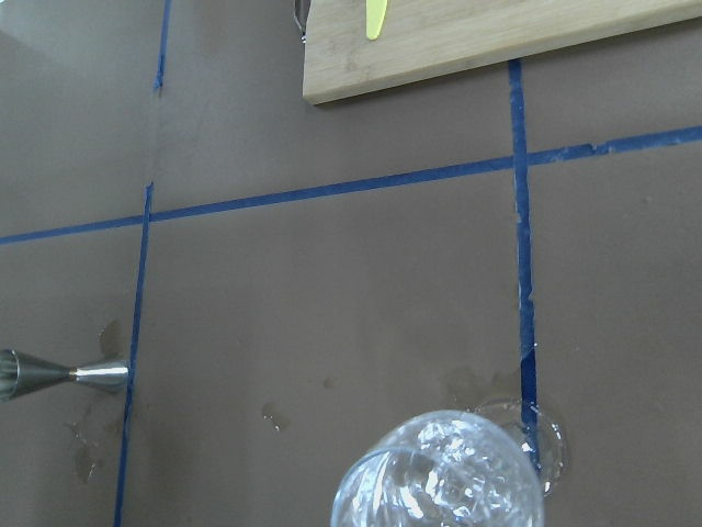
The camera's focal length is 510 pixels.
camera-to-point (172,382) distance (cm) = 50.6
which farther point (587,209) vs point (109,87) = point (109,87)
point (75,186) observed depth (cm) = 64.0
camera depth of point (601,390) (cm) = 33.2
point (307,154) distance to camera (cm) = 47.7
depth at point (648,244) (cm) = 33.4
